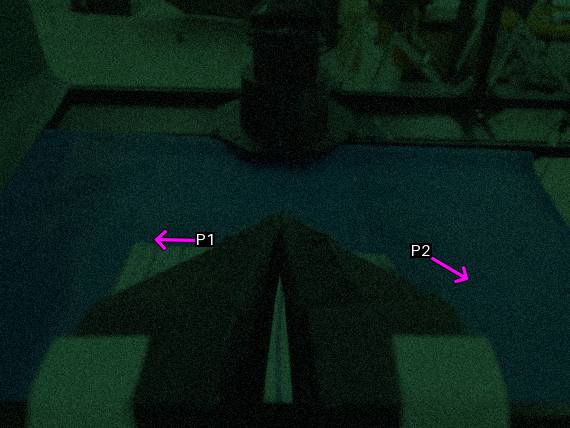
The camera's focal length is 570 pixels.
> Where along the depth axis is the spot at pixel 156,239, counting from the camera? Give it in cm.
60.2 cm
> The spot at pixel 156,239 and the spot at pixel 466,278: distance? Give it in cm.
31.8 cm
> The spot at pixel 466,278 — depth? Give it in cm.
55.2 cm
